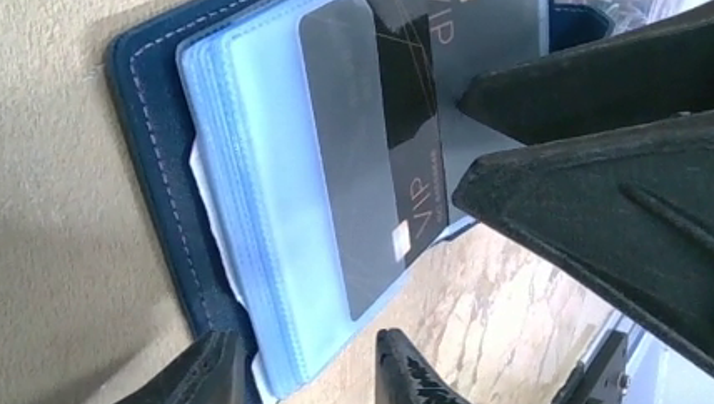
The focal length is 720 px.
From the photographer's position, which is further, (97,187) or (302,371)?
(302,371)

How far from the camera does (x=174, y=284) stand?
156 mm

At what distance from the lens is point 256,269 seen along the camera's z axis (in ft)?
0.530

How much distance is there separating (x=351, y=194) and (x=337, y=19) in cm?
4.4

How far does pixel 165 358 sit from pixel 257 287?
25mm

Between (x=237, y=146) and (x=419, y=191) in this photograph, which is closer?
(x=237, y=146)

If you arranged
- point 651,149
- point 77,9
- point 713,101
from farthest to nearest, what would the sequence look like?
point 713,101 → point 651,149 → point 77,9

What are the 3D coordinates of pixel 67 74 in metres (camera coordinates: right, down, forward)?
(-0.051, -0.022, 0.126)

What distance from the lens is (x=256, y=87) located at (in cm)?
14.8

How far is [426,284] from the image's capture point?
259 mm

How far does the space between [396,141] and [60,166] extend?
0.094m

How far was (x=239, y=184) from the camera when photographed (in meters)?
0.152

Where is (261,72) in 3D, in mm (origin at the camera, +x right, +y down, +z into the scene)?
(-20, -27, 149)

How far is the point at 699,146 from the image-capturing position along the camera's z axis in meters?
0.144

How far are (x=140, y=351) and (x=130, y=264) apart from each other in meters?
0.020

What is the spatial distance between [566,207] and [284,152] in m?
0.064

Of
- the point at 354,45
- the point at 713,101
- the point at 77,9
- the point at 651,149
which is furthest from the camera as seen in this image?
the point at 713,101

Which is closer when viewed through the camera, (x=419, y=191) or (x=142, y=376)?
(x=142, y=376)

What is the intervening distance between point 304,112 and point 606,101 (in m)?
0.096

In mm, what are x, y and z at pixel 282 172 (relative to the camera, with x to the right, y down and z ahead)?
(-17, -6, 161)

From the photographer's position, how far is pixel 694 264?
159mm

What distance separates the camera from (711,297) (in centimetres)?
16.2

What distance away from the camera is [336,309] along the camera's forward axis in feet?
0.616
